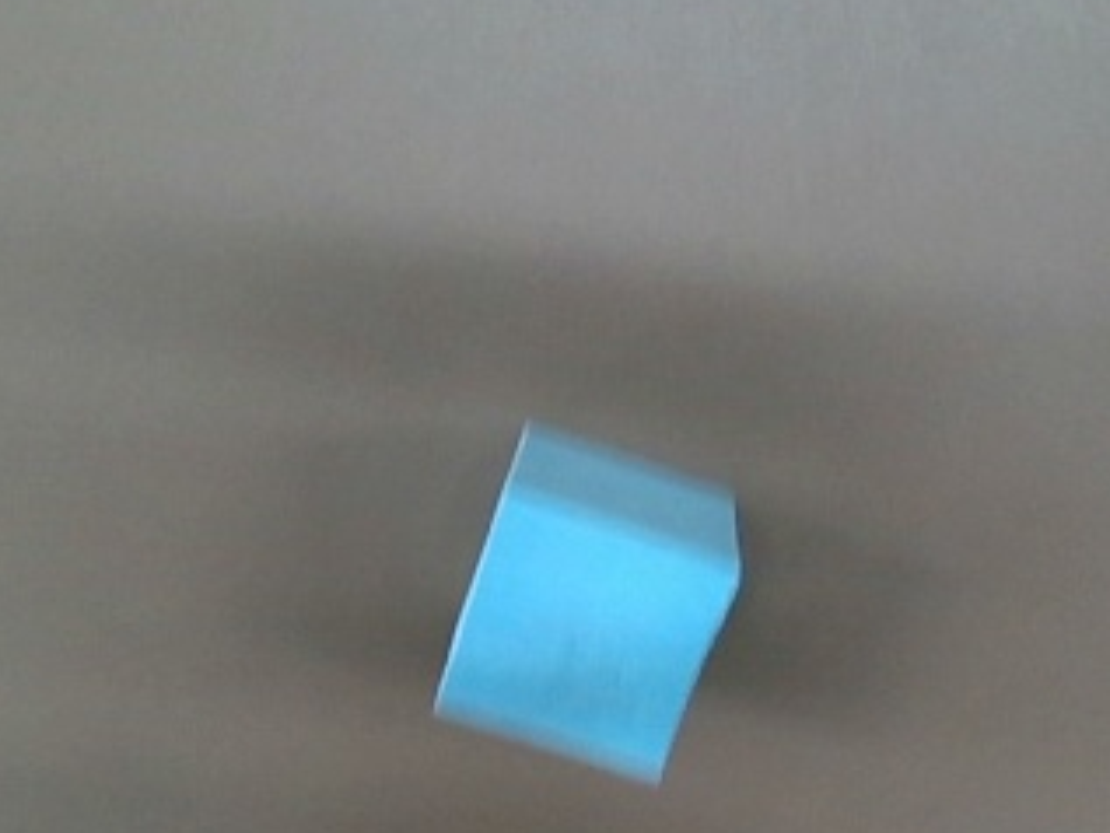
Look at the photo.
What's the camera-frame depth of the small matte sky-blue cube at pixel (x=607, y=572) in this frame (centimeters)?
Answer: Approximately 33.1 cm.
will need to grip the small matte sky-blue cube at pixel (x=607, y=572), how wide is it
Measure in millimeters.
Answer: Approximately 61 mm.
